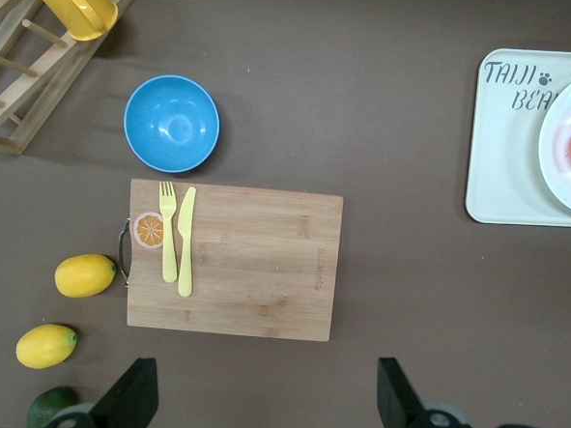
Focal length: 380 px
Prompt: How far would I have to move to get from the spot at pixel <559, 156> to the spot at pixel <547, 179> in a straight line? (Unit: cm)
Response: 4 cm

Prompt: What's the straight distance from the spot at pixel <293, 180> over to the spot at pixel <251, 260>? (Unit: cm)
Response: 14 cm

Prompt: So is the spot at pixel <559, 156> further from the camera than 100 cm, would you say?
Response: no

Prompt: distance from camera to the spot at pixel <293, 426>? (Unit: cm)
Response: 63 cm

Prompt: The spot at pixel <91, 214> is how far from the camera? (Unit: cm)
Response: 60 cm

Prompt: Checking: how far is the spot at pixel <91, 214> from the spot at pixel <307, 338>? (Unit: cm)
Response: 40 cm

